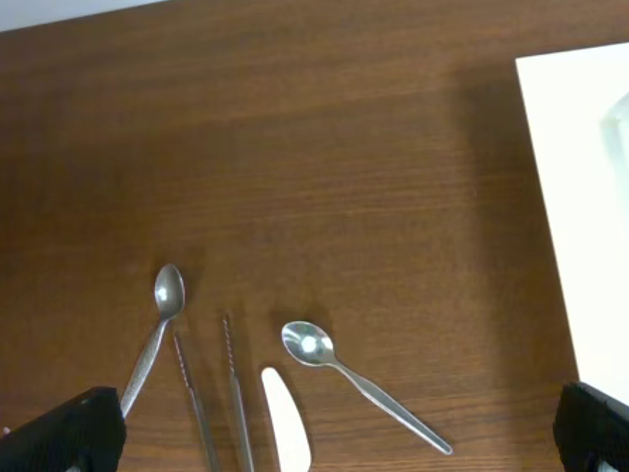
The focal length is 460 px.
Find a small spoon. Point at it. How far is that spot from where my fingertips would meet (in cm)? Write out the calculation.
Where the fingertips would meet: pixel (339, 410), depth ≈ 9.5 cm
Small spoon: pixel (305, 338), depth ≈ 33.1 cm
Forward = object depth - fingertip depth = 33.1 - 9.5 = 23.6 cm
Right of the fingertips ≈ -2.7 cm
Down from the fingertips ≈ 3.2 cm
Total distance = √(forward² + right² + down²) = √(23.6² + (-2.7)² + 3.2²) = 24.0 cm
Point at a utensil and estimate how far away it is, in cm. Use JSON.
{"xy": [289, 431], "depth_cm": 32.3}
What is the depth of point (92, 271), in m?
0.385
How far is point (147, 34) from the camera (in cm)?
44.6
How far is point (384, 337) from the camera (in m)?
0.331
